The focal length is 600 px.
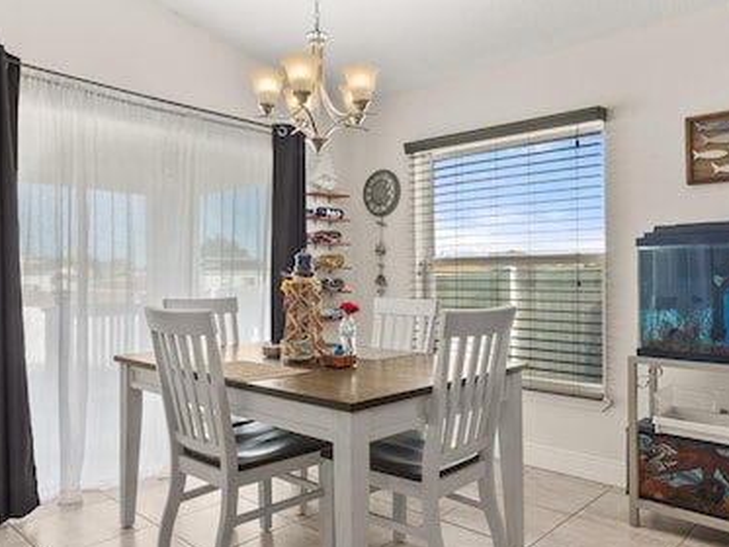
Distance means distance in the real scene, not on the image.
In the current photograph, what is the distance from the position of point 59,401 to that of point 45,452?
255 mm

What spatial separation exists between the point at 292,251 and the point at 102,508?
6.04 feet

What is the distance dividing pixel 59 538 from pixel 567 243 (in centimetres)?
290

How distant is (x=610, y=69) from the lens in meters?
3.18

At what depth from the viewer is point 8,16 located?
2.84m

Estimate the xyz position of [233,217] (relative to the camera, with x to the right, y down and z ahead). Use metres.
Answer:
(-0.81, -0.34, 3.73)

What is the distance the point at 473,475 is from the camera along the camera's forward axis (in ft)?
6.90

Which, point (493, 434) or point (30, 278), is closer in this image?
point (493, 434)

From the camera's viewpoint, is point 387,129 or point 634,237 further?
point 387,129

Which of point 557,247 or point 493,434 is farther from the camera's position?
point 557,247

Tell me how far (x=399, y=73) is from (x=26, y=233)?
7.84ft

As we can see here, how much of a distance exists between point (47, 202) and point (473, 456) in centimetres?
233

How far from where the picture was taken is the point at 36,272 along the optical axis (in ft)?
9.51

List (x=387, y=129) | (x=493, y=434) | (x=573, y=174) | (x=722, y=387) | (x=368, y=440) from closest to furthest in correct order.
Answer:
(x=368, y=440), (x=493, y=434), (x=722, y=387), (x=573, y=174), (x=387, y=129)

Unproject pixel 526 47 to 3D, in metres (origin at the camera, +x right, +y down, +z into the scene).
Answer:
(0.92, -1.27, 3.40)

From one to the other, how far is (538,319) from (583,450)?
768 mm

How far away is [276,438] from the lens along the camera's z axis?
2.33 m

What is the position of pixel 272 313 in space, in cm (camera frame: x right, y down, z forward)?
(-59, 26, 388)

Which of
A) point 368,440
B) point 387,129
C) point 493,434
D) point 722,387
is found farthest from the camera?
point 387,129

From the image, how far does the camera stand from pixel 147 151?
10.9ft

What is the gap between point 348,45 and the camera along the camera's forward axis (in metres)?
3.63

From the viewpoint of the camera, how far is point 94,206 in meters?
3.11

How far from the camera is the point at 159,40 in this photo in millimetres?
3410
